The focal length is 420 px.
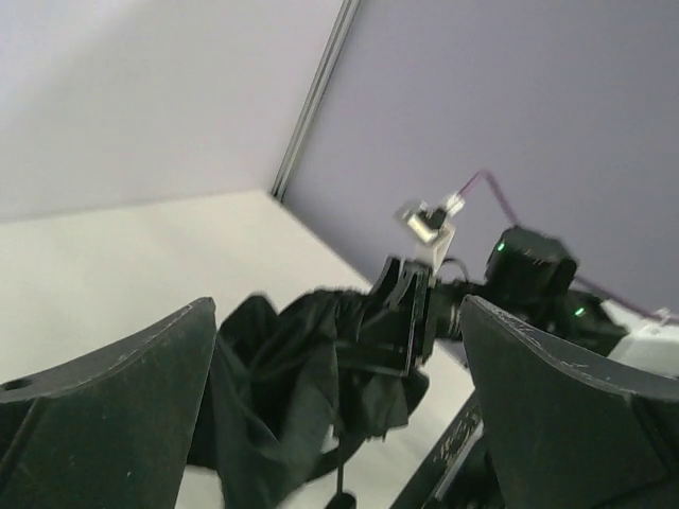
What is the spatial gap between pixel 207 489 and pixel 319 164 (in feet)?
2.522

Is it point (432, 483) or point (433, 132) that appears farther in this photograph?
point (433, 132)

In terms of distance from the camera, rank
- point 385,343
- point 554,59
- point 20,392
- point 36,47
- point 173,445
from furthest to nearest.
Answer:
1. point 554,59
2. point 36,47
3. point 385,343
4. point 173,445
5. point 20,392

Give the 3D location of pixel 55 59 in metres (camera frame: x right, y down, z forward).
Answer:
(-0.389, -0.265, 0.563)

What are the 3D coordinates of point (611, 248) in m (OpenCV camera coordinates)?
(0.480, -0.009, 0.720)

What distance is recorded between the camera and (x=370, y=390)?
0.357 metres

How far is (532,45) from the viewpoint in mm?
716

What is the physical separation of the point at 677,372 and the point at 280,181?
36.19 inches

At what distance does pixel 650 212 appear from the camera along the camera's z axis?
675 millimetres

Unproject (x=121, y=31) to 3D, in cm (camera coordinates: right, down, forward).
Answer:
(-31.9, -32.4, 60.0)

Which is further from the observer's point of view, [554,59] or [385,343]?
[554,59]

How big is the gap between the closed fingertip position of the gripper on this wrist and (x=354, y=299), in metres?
0.233

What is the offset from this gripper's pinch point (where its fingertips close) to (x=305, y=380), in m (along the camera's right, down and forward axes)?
(-0.026, 0.084, 0.182)

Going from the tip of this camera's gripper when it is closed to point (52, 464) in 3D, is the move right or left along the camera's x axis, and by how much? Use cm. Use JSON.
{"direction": "left", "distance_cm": 4.5}

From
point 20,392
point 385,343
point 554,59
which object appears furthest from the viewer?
point 554,59

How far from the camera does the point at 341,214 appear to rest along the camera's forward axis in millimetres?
1045

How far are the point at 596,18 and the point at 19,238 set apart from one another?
96.8 cm

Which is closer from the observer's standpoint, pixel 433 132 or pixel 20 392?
pixel 20 392

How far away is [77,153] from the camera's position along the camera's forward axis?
2.189 ft

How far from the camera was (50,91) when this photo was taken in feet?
1.907

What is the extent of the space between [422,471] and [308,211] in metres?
0.690

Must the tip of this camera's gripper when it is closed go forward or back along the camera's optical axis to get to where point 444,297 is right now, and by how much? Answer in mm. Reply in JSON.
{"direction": "forward", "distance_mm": 228}

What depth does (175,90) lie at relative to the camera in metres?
0.725

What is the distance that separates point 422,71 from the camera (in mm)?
842

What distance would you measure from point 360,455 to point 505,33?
0.752 meters

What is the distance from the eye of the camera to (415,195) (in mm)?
916

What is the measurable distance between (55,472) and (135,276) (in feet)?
2.186
